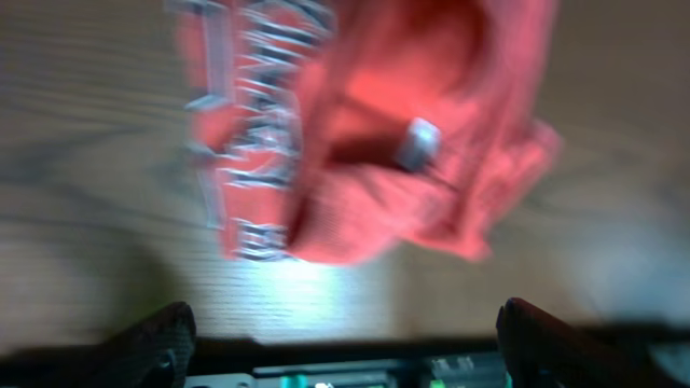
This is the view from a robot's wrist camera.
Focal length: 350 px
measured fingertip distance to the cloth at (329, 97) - 5.6 in
